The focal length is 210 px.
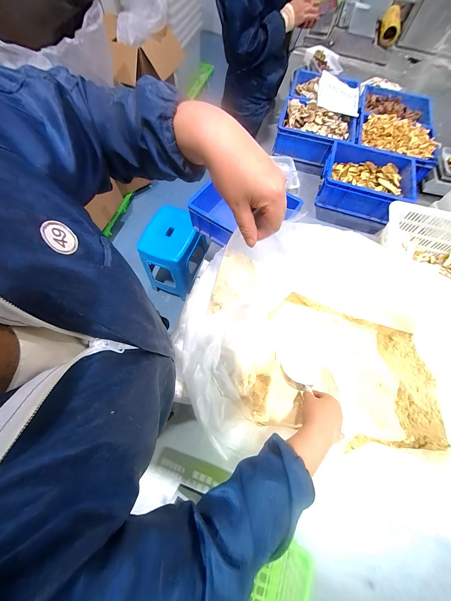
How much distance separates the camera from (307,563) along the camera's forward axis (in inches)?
14.03

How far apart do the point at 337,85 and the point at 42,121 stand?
4.623 ft

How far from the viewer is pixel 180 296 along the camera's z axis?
1.477 m

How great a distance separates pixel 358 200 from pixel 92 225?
0.964 meters

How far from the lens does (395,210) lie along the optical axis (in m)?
0.697

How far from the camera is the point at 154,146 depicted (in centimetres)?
23.2

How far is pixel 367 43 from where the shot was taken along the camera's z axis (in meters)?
1.379

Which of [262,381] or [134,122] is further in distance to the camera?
[262,381]

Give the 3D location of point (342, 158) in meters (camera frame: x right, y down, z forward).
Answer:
(0.512, -0.623, 0.917)

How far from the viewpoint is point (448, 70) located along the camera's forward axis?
1426 mm

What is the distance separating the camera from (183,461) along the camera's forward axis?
55.9 centimetres

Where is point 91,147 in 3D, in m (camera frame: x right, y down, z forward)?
(-0.160, -0.182, 0.250)

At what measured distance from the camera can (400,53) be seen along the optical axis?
1.461 metres

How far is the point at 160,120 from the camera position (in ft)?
0.703

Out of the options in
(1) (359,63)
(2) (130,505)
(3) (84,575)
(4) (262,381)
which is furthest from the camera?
(1) (359,63)

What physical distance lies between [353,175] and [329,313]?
0.696 m

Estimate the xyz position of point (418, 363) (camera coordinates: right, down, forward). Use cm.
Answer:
(54.1, 17.6, 58.7)

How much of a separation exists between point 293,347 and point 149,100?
0.588m

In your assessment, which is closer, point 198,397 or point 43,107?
point 43,107

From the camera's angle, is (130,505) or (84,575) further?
(130,505)

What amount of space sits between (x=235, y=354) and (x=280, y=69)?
4.565 ft

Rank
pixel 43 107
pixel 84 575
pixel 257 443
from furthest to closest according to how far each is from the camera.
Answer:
pixel 257 443 → pixel 43 107 → pixel 84 575

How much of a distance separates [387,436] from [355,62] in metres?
2.171
